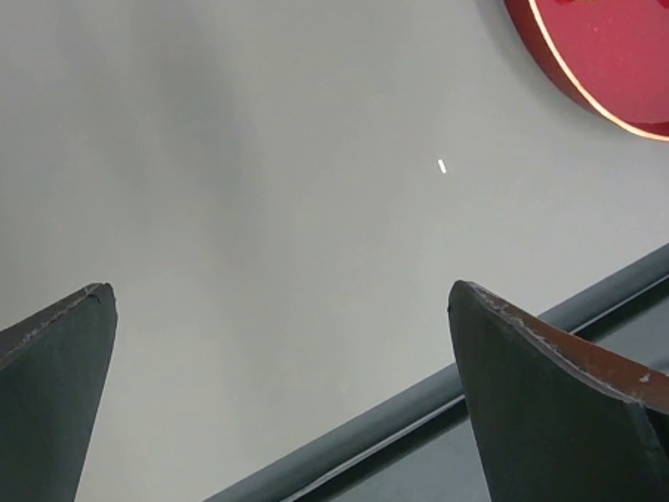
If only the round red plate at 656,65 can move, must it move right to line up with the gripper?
no

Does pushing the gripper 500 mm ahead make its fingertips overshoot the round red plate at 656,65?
yes

